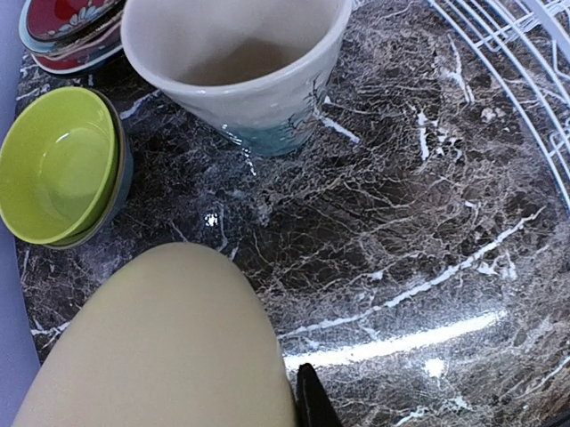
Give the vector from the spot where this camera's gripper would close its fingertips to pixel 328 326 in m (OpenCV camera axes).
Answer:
(0.036, 0.030, 0.126)

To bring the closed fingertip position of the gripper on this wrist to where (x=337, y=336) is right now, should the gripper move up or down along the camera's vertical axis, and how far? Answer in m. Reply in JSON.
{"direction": "down", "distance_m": 0.039}

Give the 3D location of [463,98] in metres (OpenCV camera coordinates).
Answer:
(0.157, -0.098, 0.212)

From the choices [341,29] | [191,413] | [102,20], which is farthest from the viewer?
[102,20]

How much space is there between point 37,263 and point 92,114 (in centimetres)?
18.0

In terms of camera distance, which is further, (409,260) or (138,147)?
(138,147)

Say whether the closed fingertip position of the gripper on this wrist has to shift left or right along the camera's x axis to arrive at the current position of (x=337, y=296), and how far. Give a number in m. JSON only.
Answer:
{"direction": "right", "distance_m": 0.042}

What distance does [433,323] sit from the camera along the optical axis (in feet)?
0.69

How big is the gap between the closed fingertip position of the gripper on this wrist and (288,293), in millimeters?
130

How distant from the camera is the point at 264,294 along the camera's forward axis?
0.735 feet

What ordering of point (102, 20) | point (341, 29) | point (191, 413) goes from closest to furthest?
point (191, 413), point (341, 29), point (102, 20)

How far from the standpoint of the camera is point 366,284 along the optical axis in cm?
21.6

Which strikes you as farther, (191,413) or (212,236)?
(212,236)

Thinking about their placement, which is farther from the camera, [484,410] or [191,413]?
[484,410]

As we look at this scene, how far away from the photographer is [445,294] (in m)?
0.21

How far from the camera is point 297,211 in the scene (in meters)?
0.22

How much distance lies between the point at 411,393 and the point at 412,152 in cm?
19.7

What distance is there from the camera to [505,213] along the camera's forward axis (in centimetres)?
20.6

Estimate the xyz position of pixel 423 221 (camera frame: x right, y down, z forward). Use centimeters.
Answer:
(11.0, 0.5, 21.4)

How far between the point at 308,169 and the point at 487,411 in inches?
11.05

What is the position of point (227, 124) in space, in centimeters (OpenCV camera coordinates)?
(-2.2, -4.0, 13.1)

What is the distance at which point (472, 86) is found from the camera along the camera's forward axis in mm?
212

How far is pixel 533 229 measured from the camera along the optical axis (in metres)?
0.20

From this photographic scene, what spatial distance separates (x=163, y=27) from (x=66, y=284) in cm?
25.4

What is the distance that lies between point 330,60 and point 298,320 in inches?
7.10

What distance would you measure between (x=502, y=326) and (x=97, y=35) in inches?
16.36

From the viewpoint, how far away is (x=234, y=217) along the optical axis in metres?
0.23
